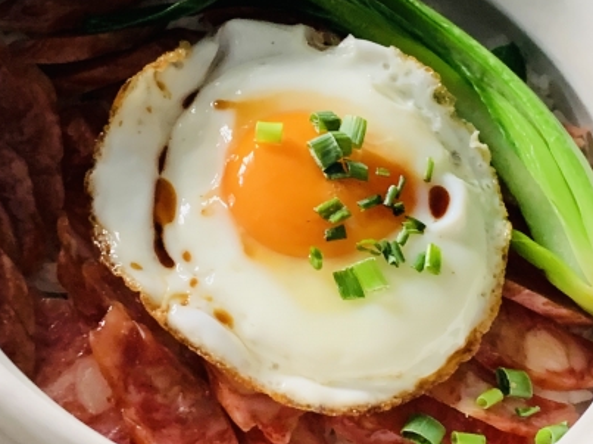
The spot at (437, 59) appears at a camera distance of 0.33 m.
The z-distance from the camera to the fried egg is 0.31 m.
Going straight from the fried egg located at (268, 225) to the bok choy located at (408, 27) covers 0.06 m.
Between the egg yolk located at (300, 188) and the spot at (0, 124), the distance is 0.07 m.
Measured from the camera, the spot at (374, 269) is 0.30 m away.
